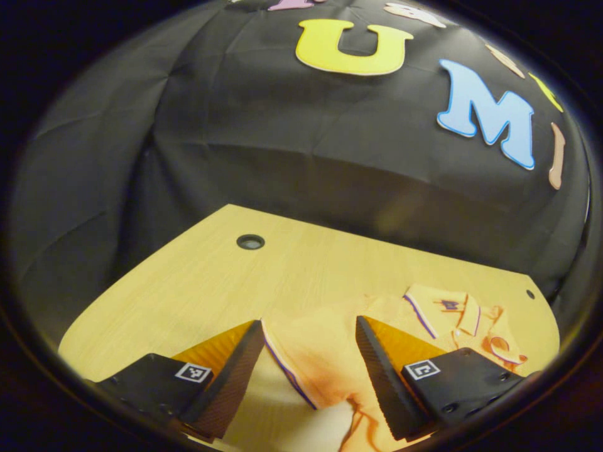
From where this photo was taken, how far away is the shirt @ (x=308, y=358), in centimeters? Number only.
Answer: 18.3
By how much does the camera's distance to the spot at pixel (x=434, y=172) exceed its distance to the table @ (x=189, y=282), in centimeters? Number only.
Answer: 16.7
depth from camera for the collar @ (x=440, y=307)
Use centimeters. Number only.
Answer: 26.1
